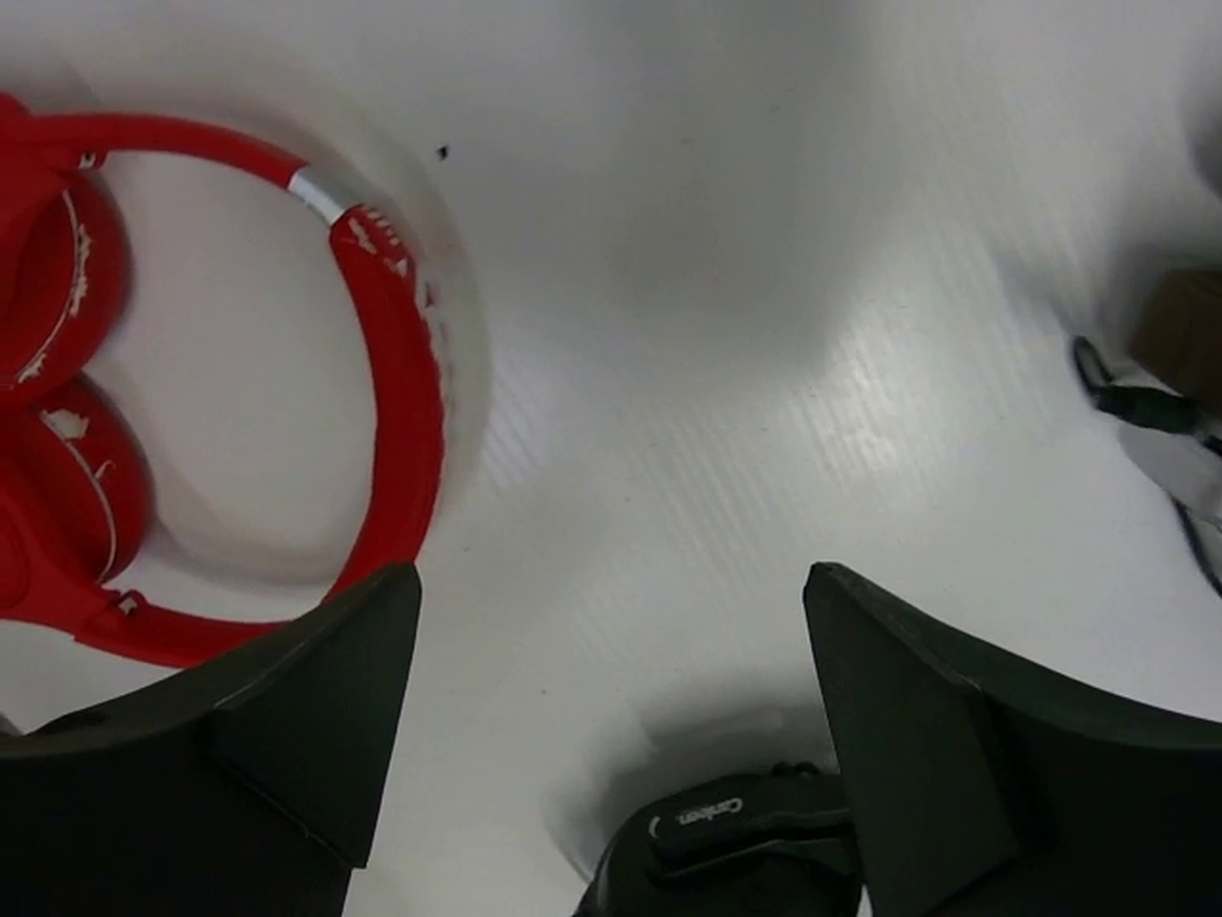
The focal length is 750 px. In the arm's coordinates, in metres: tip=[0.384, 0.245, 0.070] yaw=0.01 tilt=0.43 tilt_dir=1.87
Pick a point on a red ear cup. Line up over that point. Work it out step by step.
Red ear cup: pixel (69, 444)
Going straight down, the gripper lands at: (649, 417)
Error right in the picture ≈ -0.178 m
Error up in the picture ≈ -0.008 m
Picture right, in the arm's axes = (cos(yaw), sin(yaw)) = (cos(0.01), sin(0.01)) = (1.000, 0.010)
Picture up, in the arm's axes = (-sin(yaw), cos(yaw)) = (-0.010, 1.000)
Move = error right * picture right + error up * picture up = -0.178 * (1.000, 0.010) + (-0.008) * (-0.010, 1.000) = (-0.178, -0.010) m
Target = tip + move = (0.384, 0.245) + (-0.178, -0.010) = (0.206, 0.235) m
Distance to move = sqrt((-0.178)^2 + (-0.010)^2) = 0.178 m
Lined up before the move (within 0.02 m)? 0.178 >= 0.02, so no
